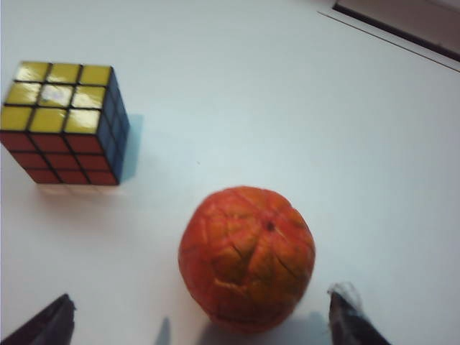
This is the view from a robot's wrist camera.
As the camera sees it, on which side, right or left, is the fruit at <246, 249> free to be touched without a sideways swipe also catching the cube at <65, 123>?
Right.

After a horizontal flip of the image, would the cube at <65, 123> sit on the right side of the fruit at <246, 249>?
Yes.

